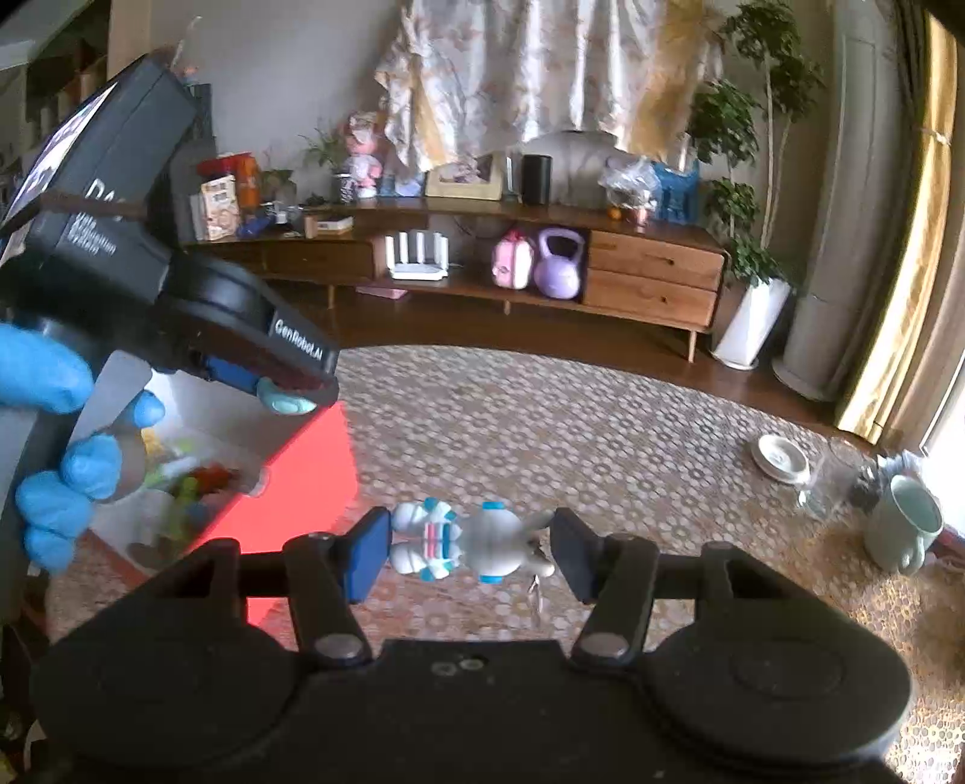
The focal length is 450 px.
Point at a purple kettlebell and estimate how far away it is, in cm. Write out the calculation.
Position in the image: (558, 273)
Edges: (540, 261), (579, 265)
Span in pixels = √((579 − 540)² + (265 − 261)²) = 39 px
True span ≈ 14.6 cm
Distance from the camera = focal length × true span / span in pixels = 450 × 14.6 / 39 = 168.5 cm
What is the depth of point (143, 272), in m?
0.097
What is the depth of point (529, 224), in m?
1.613
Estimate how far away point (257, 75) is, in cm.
161.7
